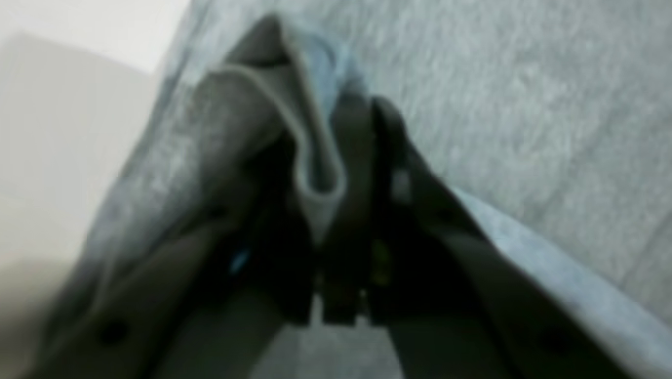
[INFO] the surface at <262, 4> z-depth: 17.2 cm
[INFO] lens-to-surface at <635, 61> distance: 31.2 cm
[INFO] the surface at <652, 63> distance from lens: 32.4 cm
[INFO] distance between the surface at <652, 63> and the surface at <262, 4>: 27.0 cm
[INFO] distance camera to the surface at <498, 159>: 25.7 cm
